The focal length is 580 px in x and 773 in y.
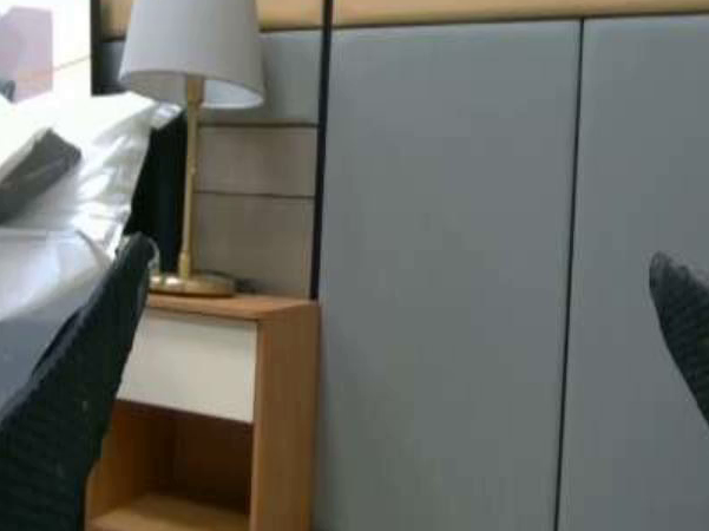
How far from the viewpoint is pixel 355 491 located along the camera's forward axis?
1.33m

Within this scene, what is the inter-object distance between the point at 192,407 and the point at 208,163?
0.52 metres

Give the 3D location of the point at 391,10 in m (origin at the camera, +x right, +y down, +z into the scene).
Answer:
(0.083, -0.430, 1.297)

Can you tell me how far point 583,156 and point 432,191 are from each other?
31.4 centimetres

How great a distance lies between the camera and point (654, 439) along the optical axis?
44.20 inches

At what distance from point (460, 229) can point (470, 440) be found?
344 millimetres

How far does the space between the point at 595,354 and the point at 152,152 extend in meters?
1.08

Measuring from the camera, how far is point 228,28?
3.888 feet

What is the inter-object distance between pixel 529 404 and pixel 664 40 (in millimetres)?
605

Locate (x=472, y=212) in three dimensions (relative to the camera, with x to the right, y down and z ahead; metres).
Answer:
(0.254, -0.084, 1.233)

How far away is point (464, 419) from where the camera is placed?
4.081ft

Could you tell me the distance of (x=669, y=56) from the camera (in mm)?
1115

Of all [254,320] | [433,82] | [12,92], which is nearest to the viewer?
[254,320]

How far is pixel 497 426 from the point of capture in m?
1.22

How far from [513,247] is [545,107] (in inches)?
8.85

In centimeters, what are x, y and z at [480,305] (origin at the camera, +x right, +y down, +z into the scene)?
(27.1, 6.4, 122.9)

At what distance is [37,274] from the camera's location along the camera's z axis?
1.06 m

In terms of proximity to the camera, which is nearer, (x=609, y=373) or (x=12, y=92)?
(x=609, y=373)

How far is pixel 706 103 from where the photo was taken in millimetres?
1094

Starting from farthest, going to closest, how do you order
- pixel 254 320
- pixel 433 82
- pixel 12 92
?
pixel 12 92, pixel 433 82, pixel 254 320

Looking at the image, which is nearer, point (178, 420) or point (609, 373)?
point (609, 373)

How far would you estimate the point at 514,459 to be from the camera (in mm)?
1211
